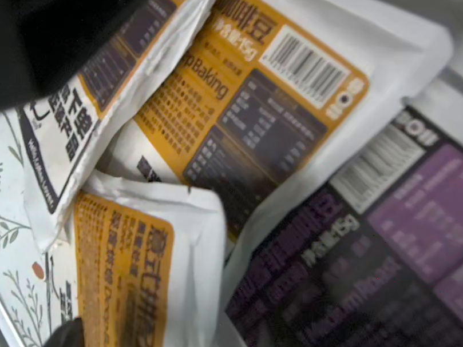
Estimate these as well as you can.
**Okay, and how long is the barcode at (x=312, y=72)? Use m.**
0.021 m

